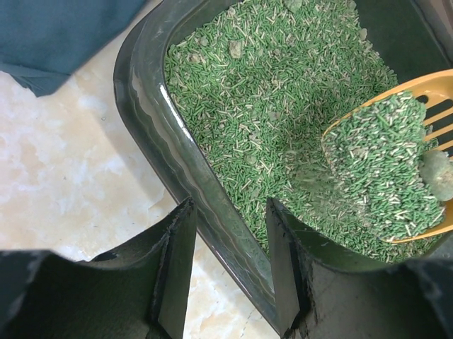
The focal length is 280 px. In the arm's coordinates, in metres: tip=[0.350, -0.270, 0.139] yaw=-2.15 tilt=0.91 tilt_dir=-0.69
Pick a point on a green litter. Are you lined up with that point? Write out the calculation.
Green litter: at (257, 109)
Spot straight below the gripper: (227, 201)
Gap right in the picture ~ 0.033 m
Gap up in the picture ~ 0.074 m
Picture right, in the arm's axes = (cos(yaw), sin(yaw)) = (cos(-2.15), sin(-2.15)) = (-0.547, -0.837)
Picture up, in the arm's axes = (-sin(yaw), cos(yaw)) = (0.837, -0.547)
Move = gap right * picture right + gap up * picture up = 0.033 * (-0.547, -0.837) + 0.074 * (0.837, -0.547) = (0.044, -0.068) m
New position = tip + move = (0.350, -0.270) + (0.044, -0.068) = (0.394, -0.338) m
Distance to move = sqrt(0.044**2 + (-0.068)**2) = 0.081 m
Lined up (within 0.02 m)? 0.081 >= 0.02, so no
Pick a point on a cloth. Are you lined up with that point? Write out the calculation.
Cloth: at (49, 37)
Spot straight below the gripper: (227, 201)
Gap right in the picture ~ -0.136 m
Gap up in the picture ~ 0.127 m
Picture right, in the arm's axes = (cos(yaw), sin(yaw)) = (cos(-2.15), sin(-2.15)) = (-0.547, -0.837)
Picture up, in the arm's axes = (-sin(yaw), cos(yaw)) = (0.837, -0.547)
Move = gap right * picture right + gap up * picture up = -0.136 * (-0.547, -0.837) + 0.127 * (0.837, -0.547) = (0.181, 0.044) m
New position = tip + move = (0.350, -0.270) + (0.181, 0.044) = (0.531, -0.226) m
Distance to move = sqrt(0.181**2 + 0.044**2) = 0.186 m
Lined up (within 0.02 m)? 0.186 >= 0.02, so no
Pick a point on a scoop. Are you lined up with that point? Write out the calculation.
Scoop: at (433, 88)
Spot straight below the gripper: (227, 201)
Gap right in the picture ~ 0.140 m
Gap up in the picture ~ 0.075 m
Picture right, in the arm's axes = (cos(yaw), sin(yaw)) = (cos(-2.15), sin(-2.15)) = (-0.547, -0.837)
Picture up, in the arm's axes = (-sin(yaw), cos(yaw)) = (0.837, -0.547)
Move = gap right * picture right + gap up * picture up = 0.140 * (-0.547, -0.837) + 0.075 * (0.837, -0.547) = (-0.014, -0.158) m
New position = tip + move = (0.350, -0.270) + (-0.014, -0.158) = (0.336, -0.428) m
Distance to move = sqrt((-0.014)**2 + (-0.158)**2) = 0.159 m
Lined up (within 0.02 m)? 0.159 >= 0.02, so no
